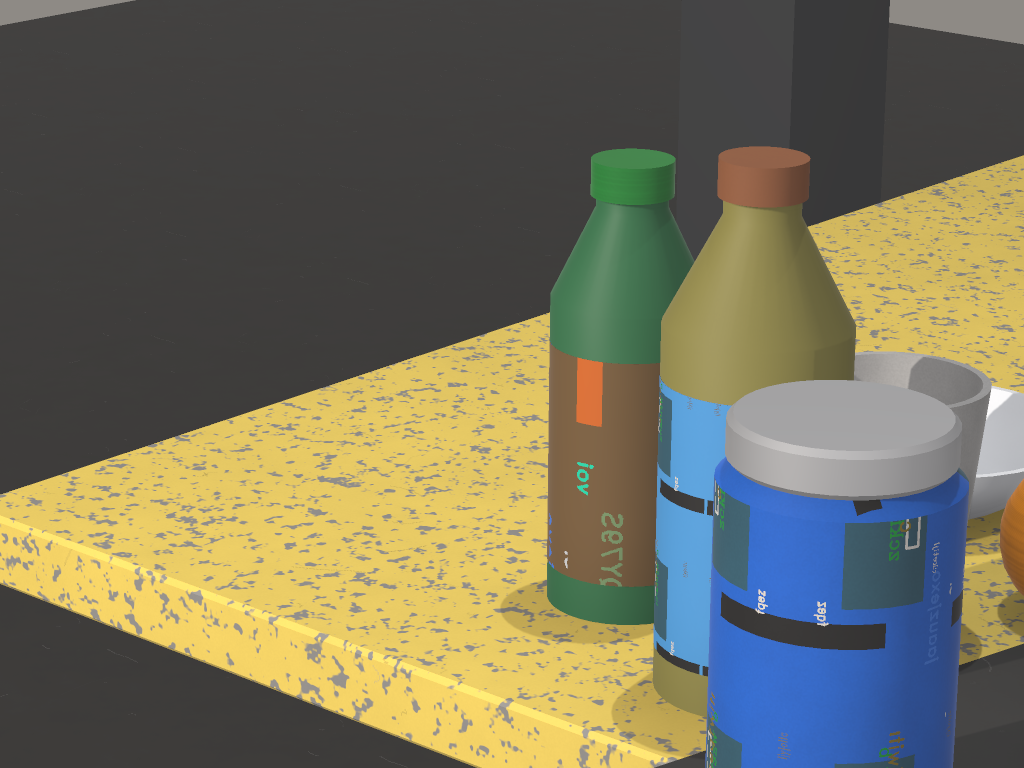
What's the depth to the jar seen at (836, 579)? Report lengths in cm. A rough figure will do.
roughly 86 centimeters
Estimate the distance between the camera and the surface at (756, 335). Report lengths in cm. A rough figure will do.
roughly 97 centimeters
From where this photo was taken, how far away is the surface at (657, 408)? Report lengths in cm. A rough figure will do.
roughly 107 centimeters
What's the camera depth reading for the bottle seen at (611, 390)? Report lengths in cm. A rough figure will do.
roughly 106 centimeters
